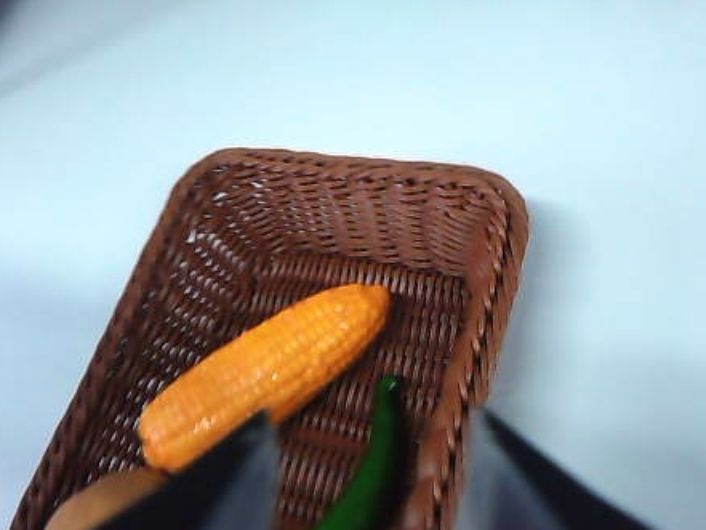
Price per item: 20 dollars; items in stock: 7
Input: Report the point-to-point distance between the corn at [268, 370] and the basket at [330, 212]. (in m) Roughly is fine.
Output: 0.10
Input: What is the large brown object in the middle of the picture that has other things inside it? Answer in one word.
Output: Basket
Input: Give me a length estimate for the corn at [268, 370]. (in m) Roughly is fine.
Output: 0.13
Input: Any idea how wide the corn at [268, 370] is (m)? Roughly is fine.
Output: 0.04
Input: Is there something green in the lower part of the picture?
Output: Yes, there is.
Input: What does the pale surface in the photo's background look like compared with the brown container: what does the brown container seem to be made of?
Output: It seems to be made of woven wicker or a plastic imitation of it.
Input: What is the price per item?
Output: The price per item is 20 dollars.
